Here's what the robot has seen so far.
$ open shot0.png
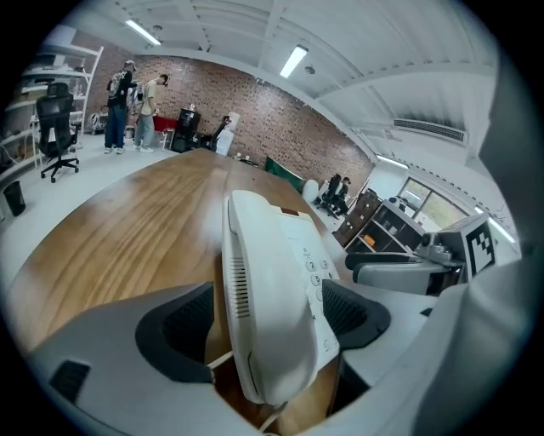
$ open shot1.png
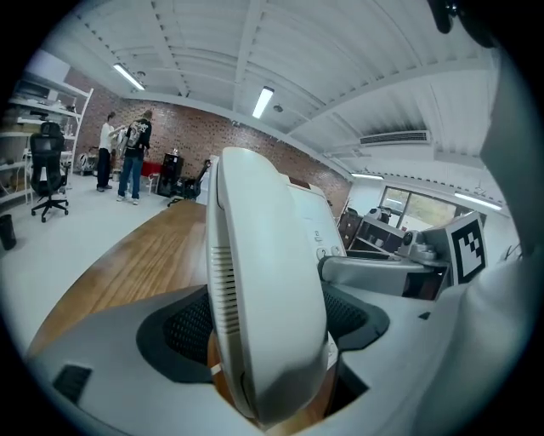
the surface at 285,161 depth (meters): 3.62
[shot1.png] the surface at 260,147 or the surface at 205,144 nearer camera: surface at 205,144
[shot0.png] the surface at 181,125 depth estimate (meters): 2.15
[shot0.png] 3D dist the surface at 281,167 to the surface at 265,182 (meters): 2.60
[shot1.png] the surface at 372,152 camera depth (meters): 2.22
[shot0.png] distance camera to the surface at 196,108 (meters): 2.27
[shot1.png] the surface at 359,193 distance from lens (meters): 4.32
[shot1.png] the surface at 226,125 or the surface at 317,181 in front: surface at 226,125
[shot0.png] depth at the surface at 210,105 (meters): 2.32
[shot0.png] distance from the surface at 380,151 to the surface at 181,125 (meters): 5.78
